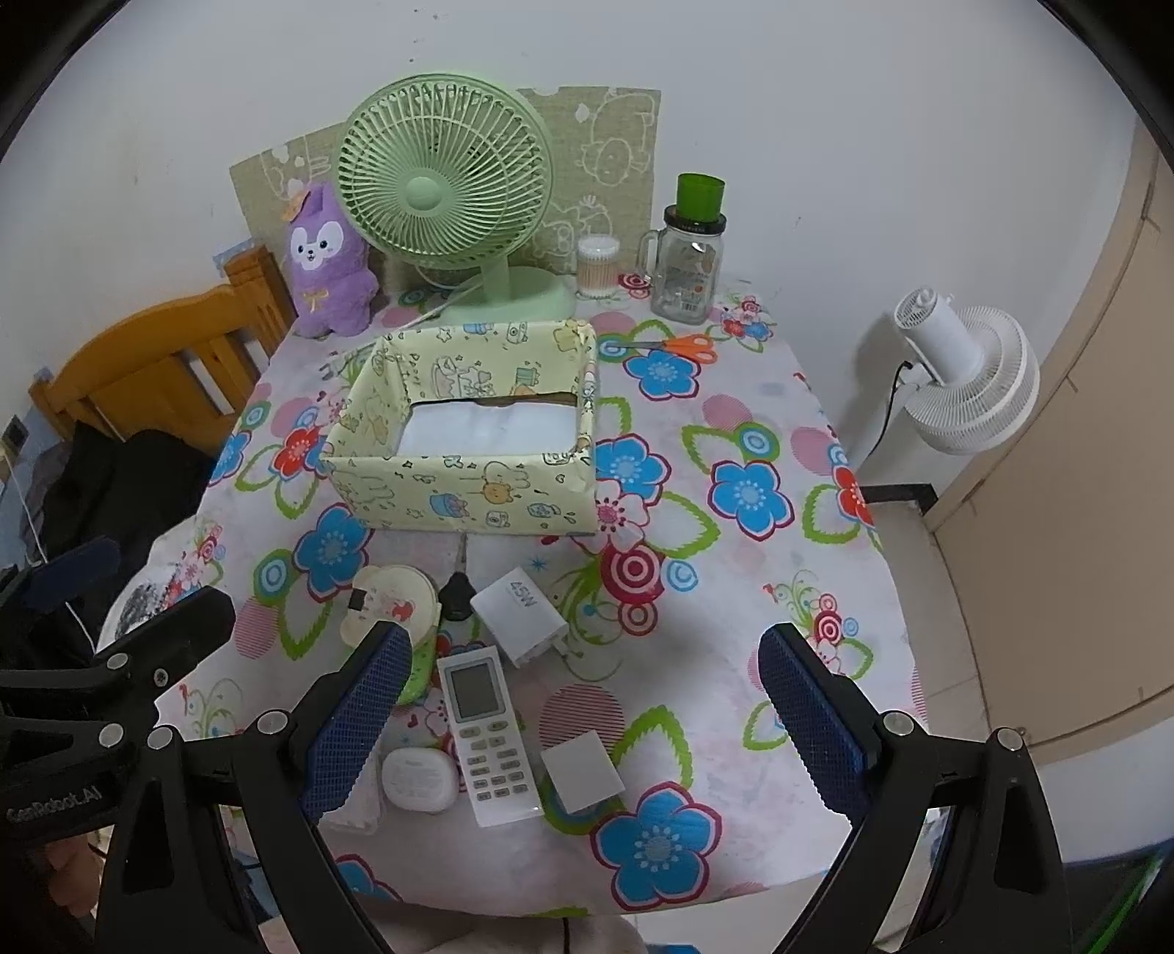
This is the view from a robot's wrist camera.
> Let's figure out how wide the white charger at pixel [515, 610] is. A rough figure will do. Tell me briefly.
45 mm, roughly.
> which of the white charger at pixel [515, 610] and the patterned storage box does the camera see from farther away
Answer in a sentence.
My answer is the patterned storage box.
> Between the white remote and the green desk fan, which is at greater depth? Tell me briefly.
The green desk fan, by depth.
